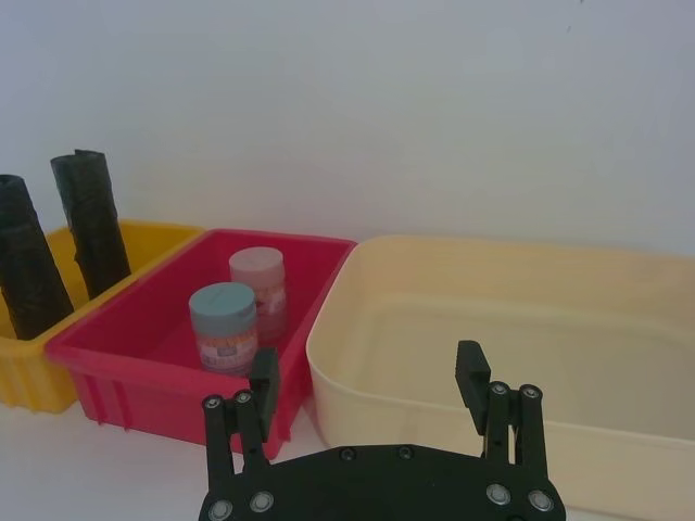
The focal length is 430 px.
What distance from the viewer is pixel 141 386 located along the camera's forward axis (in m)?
0.28

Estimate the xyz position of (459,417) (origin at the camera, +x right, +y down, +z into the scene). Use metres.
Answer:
(0.058, 0.082, 0.223)

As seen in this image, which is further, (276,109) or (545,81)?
(276,109)

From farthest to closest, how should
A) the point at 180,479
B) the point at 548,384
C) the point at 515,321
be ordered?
the point at 515,321, the point at 548,384, the point at 180,479

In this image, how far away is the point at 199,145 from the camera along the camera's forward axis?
511 mm

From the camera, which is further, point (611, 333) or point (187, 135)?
point (187, 135)

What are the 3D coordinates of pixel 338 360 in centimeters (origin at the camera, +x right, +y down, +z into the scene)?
(-1.0, 8.7, 37.2)

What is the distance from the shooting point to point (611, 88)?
1.241ft

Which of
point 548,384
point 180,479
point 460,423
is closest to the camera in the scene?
point 460,423

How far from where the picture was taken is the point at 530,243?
427 millimetres

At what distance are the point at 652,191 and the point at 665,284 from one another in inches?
3.55

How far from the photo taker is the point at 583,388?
1.158ft

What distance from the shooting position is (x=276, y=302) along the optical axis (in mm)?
385

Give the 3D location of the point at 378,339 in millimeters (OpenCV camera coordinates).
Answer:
(28, 75, 409)

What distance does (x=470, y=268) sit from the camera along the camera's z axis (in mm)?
443

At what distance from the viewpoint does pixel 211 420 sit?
139 mm

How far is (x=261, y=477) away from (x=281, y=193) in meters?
0.43

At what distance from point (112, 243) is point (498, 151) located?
40.7 cm

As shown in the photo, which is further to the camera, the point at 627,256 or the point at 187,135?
the point at 187,135

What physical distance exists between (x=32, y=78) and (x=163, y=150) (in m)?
0.18

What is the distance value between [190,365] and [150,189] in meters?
0.28

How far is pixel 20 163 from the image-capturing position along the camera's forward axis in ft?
1.91

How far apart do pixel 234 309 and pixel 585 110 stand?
359 mm
